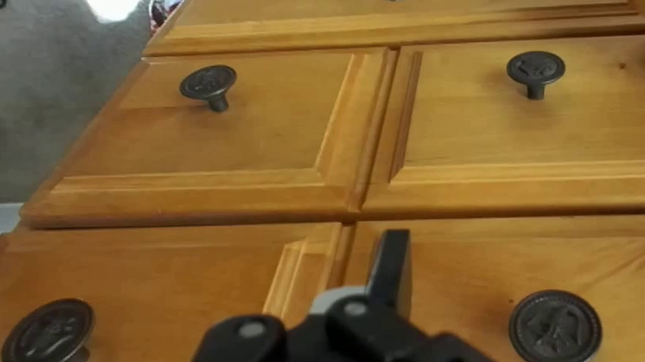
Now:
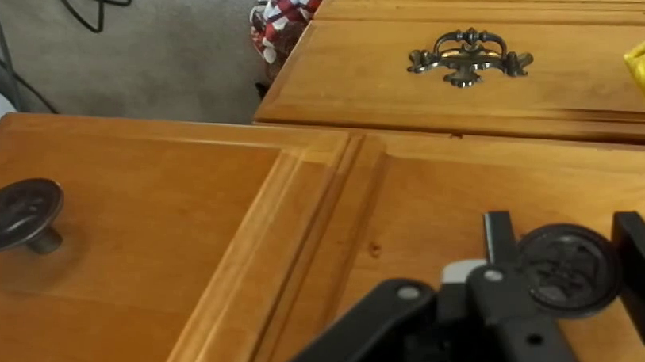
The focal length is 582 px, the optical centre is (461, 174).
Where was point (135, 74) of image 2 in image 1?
[16, 93]
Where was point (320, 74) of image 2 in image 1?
[225, 4]
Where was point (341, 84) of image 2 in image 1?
[251, 10]
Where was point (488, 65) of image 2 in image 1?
out of view
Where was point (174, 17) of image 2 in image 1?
[60, 19]
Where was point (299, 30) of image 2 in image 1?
hidden
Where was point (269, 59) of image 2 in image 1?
hidden
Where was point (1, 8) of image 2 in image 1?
out of view
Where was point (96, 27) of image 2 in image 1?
out of view
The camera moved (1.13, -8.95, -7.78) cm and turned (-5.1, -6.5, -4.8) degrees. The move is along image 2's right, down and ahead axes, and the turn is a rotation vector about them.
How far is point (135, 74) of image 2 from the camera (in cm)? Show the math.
Same point in image 1: (16, 93)
Lens distortion: small
Corrected for the turn = (16, 93) rotated by (5.1, 6.5, 4.8) degrees = (115, 15)
Parallax in y = 15 - 74 = -59 px
Pixels from centre = 15 - 174 = -159 px
Depth = (focal length × move down - pixels from centre × move ahead) / parallax = (582 × (-8.95) - (-159) × (-7.78)) / (-59) = (-5208.9 - 1237.02) / (-59) = -6445.92 / (-59) = 109.3 cm
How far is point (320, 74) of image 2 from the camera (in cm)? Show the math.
Same point in image 1: (225, 4)
Lens distortion: small
Corrected for the turn = (225, 4) rotated by (5.1, 6.5, 4.8) degrees = (310, -63)
Parallax in y = -63 - 74 = -137 px
Pixels from centre = -63 - 174 = -237 px
Depth = (focal length × move down - pixels from centre × move ahead) / parallax = (582 × (-8.95) - (-237) × (-7.78)) / (-137) = (-5208.9 - 1843.86) / (-137) = -7052.76 / (-137) = 51.5 cm
